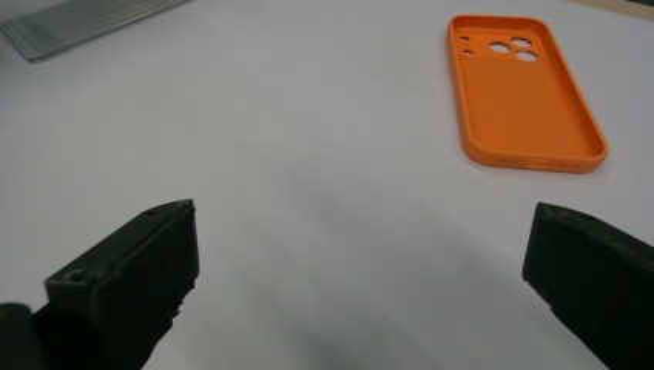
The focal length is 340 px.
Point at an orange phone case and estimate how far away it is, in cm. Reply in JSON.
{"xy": [525, 93], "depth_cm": 22.2}
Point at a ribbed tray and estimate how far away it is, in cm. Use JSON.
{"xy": [85, 22], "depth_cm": 30.7}
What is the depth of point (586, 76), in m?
0.234
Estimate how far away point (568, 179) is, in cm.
17.8
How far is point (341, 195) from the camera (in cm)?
17.7
